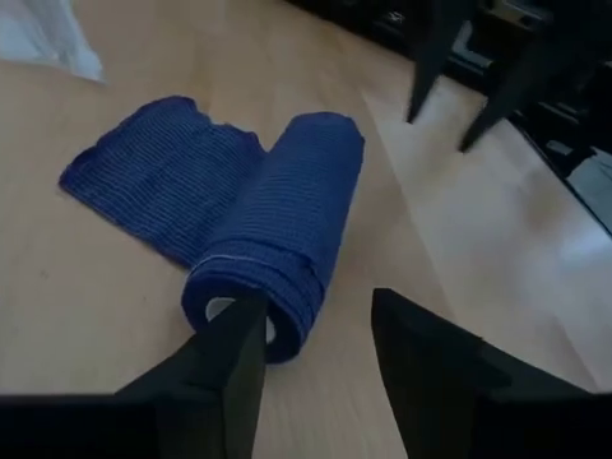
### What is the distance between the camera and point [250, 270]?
I'd say 10.7 cm.

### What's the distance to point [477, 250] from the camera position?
Estimated at 25.2 cm.

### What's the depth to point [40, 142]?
Its depth is about 14.9 cm.

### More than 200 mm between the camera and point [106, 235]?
no

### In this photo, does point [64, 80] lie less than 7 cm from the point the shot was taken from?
no

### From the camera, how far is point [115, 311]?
Roughly 12.0 cm.

